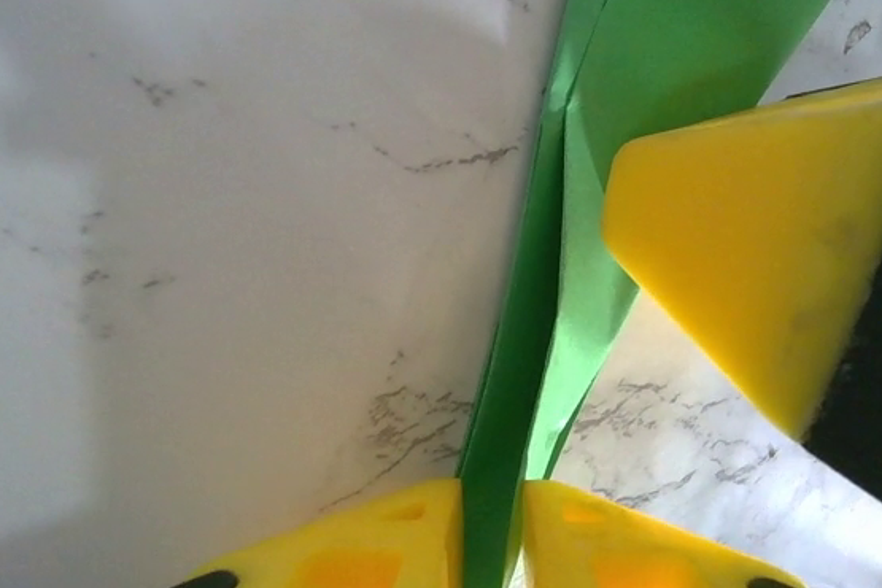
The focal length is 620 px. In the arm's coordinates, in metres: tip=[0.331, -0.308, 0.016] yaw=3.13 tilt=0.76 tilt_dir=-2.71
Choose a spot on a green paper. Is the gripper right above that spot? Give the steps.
Green paper: pixel (677, 30)
Spot straight below the gripper: (488, 508)
Gap right in the picture ≈ 0.034 m
Gap up in the picture ≈ 0.073 m
Picture right, in the arm's axes = (cos(yaw), sin(yaw)) = (cos(3.13), sin(3.13)) = (-1.000, 0.012)
Picture up, in the arm's axes = (-sin(yaw), cos(yaw)) = (-0.012, -1.000)
Move = gap right × picture right + gap up × picture up = 0.034 × (-1.000, 0.012) + 0.073 × (-0.012, -1.000) = (-0.035, -0.073) m
Goal = tip + move = (0.331, -0.308) + (-0.035, -0.073) = (0.296, -0.381) m
Length of the move = √((-0.035)² + (-0.073)²) = 0.081 m
Lined up (within 0.02 m)? 0.081 ≥ 0.02, so no
